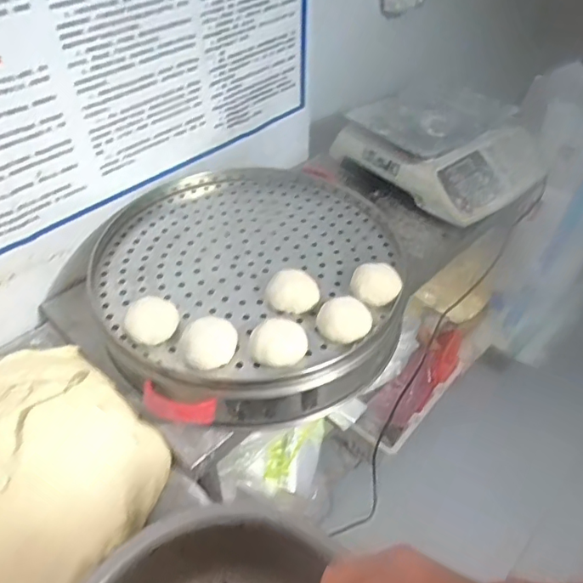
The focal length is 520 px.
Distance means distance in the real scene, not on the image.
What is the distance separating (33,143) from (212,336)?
37.1 cm

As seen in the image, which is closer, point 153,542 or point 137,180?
point 153,542

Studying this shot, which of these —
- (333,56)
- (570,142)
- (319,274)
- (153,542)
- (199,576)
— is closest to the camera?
(153,542)

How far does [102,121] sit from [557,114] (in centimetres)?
99.9

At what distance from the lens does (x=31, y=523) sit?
0.574 meters

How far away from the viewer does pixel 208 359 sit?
67.6 cm

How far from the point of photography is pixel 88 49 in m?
0.709

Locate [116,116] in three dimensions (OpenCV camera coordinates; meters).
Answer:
(-0.267, -0.267, 0.791)

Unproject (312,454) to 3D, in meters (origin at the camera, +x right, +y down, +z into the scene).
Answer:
(0.041, 0.320, 1.025)

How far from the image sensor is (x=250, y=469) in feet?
3.054

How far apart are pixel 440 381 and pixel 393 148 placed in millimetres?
651

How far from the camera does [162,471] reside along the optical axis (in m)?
0.672

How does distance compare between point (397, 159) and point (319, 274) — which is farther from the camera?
point (397, 159)

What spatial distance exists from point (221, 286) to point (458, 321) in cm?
76.7

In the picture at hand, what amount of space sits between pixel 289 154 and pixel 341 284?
0.435m

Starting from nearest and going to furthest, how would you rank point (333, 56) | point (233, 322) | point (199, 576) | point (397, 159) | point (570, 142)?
point (199, 576) → point (233, 322) → point (397, 159) → point (570, 142) → point (333, 56)

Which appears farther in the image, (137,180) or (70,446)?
(137,180)

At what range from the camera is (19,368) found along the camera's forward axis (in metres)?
0.718

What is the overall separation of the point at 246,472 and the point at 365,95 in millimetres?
1177

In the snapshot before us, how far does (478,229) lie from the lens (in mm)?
1064

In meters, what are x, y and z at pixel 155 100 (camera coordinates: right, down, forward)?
(-0.215, -0.303, 0.827)

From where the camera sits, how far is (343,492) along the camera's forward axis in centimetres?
139.9

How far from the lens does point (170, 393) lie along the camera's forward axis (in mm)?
656
